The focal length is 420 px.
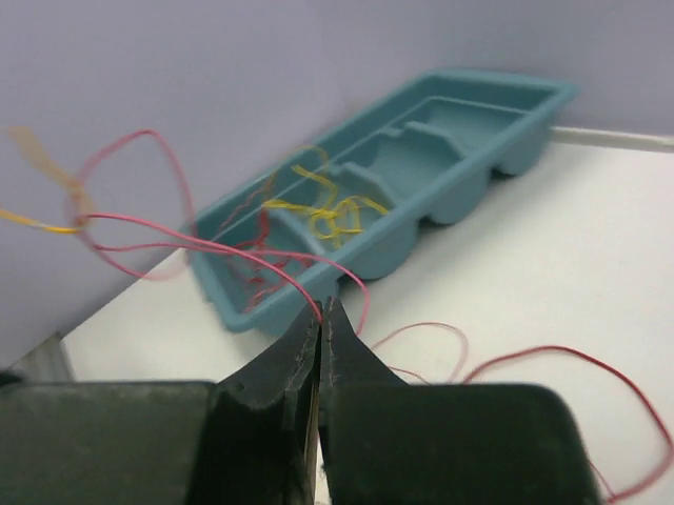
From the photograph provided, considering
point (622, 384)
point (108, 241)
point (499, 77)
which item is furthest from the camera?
point (108, 241)

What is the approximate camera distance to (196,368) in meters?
0.514

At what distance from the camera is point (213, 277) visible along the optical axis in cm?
48.5

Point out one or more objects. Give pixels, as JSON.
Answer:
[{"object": "red wire", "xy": [210, 248]}]

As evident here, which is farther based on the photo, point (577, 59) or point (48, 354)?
point (48, 354)

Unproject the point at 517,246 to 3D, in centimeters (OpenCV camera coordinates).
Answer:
(20.4, -1.0, 47.3)

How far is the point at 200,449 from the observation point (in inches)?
1.22

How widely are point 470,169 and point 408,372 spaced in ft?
0.764

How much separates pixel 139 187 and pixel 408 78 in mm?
531

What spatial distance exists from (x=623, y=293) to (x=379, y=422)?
0.435 metres

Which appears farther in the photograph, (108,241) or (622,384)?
(108,241)

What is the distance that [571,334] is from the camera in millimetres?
370

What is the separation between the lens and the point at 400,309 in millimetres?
466

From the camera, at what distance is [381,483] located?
0.029 meters

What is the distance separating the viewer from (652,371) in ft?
1.056

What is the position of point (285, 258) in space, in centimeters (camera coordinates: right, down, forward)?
(-7.4, 0.4, 58.4)

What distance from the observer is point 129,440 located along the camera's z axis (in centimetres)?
3.1

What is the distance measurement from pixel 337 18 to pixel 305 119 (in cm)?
20.5
